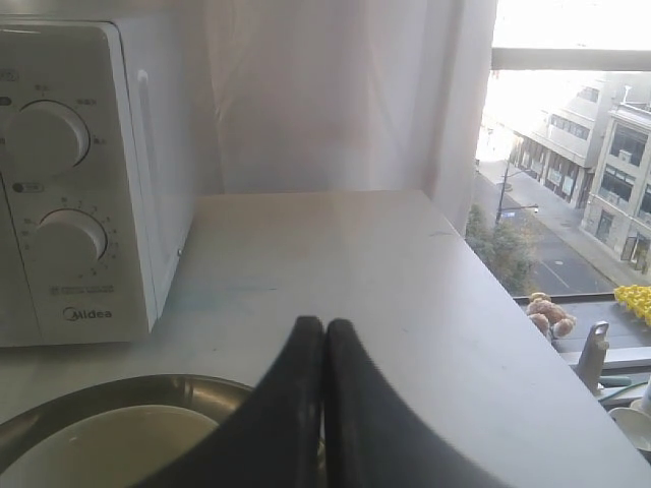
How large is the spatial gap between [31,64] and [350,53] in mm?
515

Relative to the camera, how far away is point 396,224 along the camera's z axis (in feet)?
2.333

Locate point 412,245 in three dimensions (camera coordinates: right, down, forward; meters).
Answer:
(0.115, 0.028, 0.650)

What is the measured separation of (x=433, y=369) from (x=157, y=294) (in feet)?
0.840

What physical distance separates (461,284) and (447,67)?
39.8cm

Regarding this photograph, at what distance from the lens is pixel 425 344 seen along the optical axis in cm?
45.8

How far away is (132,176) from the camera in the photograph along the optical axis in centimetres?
39.7

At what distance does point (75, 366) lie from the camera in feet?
1.369

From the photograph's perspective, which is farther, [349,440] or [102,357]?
[102,357]

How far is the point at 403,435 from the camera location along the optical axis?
0.072 meters

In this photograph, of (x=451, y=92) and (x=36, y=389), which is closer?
(x=36, y=389)

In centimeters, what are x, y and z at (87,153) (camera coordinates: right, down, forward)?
(-17.3, -5.2, 37.1)

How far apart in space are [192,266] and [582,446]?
41.4 centimetres

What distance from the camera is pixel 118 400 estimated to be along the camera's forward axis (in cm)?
36.7

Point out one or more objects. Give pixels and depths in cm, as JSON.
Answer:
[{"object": "tray", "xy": [122, 392], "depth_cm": 37.1}]

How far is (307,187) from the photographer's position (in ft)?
2.804

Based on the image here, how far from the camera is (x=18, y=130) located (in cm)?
34.6

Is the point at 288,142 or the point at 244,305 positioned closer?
the point at 244,305
